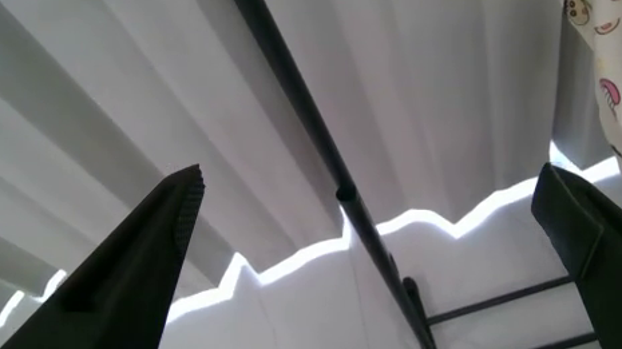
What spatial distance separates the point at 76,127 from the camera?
3.068 feet

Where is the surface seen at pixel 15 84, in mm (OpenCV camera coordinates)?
(-553, -167, 848)

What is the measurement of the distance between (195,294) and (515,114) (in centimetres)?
106.3

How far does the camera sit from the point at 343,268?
1267 mm

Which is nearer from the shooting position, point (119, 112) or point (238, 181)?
point (119, 112)

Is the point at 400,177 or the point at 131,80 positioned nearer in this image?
the point at 131,80

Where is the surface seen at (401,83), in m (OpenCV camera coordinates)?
(0.204, -0.203, 0.976)

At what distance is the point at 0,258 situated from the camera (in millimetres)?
1433

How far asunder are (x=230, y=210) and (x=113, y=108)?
0.42 m

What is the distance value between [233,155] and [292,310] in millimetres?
491

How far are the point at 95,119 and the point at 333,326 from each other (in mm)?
778

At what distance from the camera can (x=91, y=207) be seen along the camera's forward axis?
44.45 inches

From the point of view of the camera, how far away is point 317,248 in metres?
1.33

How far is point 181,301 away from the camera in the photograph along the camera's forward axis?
1.36 meters

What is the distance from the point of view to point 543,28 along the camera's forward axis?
89.9cm

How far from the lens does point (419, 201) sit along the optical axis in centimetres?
129.2

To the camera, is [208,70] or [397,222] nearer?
[208,70]

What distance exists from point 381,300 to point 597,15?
88.2 cm

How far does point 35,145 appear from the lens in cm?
95.4

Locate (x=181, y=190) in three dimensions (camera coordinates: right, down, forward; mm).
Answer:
(-57, 7, 195)

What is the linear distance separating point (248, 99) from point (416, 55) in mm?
369
